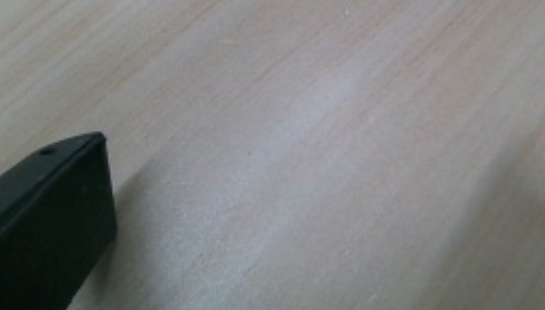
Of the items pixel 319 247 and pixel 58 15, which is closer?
pixel 319 247

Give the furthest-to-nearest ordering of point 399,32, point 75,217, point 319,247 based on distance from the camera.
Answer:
point 399,32 > point 319,247 > point 75,217

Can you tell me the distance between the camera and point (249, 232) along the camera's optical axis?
0.10m

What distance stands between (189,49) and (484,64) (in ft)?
0.24

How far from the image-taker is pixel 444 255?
93 millimetres

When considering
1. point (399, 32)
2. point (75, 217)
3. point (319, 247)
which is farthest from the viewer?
point (399, 32)

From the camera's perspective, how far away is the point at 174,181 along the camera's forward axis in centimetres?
10.2

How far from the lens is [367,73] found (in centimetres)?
11.1

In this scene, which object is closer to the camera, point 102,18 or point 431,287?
point 431,287

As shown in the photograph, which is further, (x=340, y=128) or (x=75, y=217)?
(x=340, y=128)

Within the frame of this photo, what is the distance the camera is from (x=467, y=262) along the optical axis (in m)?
0.09

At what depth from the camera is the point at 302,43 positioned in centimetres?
11.5

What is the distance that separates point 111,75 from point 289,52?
0.04 metres

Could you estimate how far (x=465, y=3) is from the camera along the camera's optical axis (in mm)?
119

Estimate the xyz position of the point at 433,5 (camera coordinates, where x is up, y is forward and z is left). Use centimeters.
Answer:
(4.0, 11.8, -4.3)

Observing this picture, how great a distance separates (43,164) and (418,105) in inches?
3.11

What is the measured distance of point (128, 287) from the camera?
94 millimetres

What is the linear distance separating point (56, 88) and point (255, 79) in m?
0.05

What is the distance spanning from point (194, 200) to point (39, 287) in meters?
0.04

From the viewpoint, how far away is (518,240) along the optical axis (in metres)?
0.09

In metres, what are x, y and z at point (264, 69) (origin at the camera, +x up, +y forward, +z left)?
(0.021, 0.112, 0.002)

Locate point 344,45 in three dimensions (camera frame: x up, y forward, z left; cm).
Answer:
(2.8, 11.4, -1.8)

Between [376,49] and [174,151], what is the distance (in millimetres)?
55
